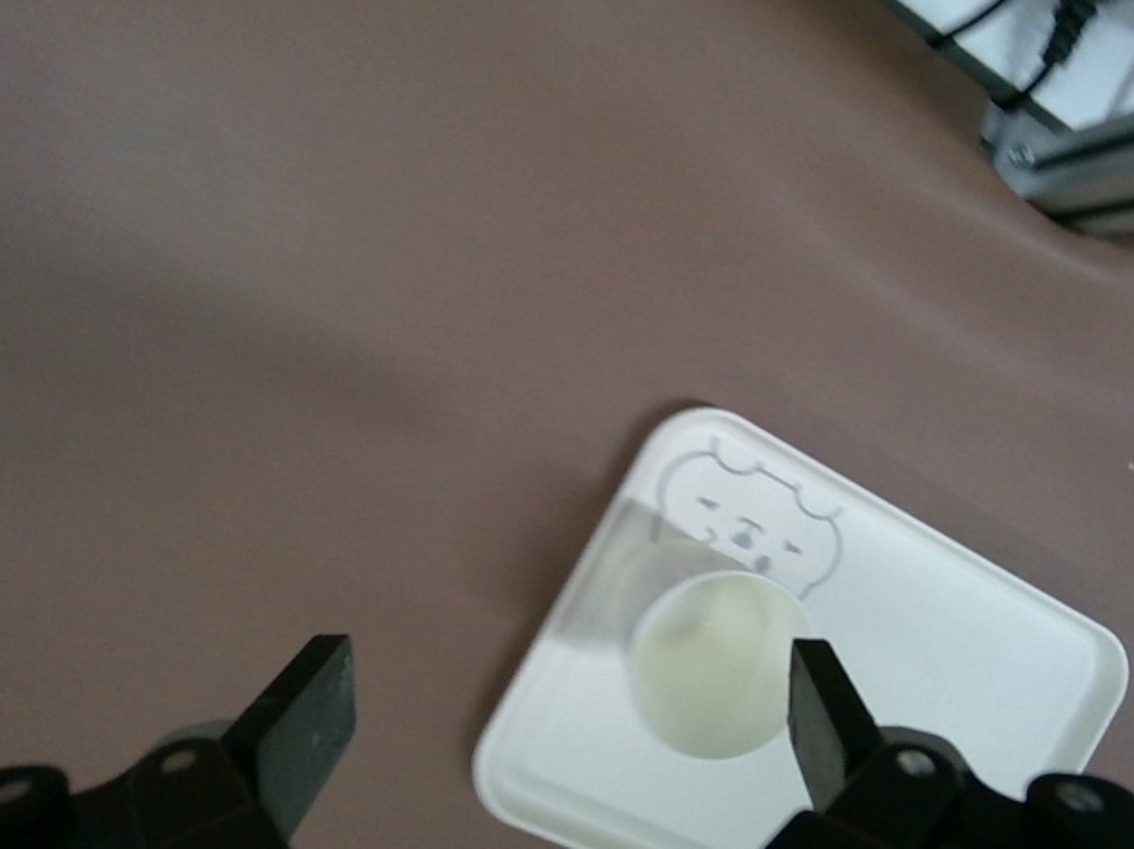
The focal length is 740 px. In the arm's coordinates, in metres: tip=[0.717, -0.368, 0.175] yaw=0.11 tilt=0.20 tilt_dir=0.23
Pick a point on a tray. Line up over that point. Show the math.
Tray: pixel (953, 649)
Where the gripper would land: (517, 508)
Gap right in the image ≈ 0.225 m
Gap up in the image ≈ -0.087 m
Image right, in the arm's axes = (cos(yaw), sin(yaw)) = (cos(0.11), sin(0.11)) = (0.994, 0.110)
Image up, in the arm's axes = (-sin(yaw), cos(yaw)) = (-0.110, 0.994)
Move = gap right × image right + gap up × image up = 0.225 × (0.994, 0.110) + (-0.087) × (-0.110, 0.994) = (0.233, -0.062) m
New position = tip + move = (0.717, -0.368) + (0.233, -0.062) = (0.950, -0.430) m
Length of the move = √(0.233² + (-0.062)²) = 0.241 m
Lined up before the move (within 0.02 m)? 0.241 ≥ 0.02, so no
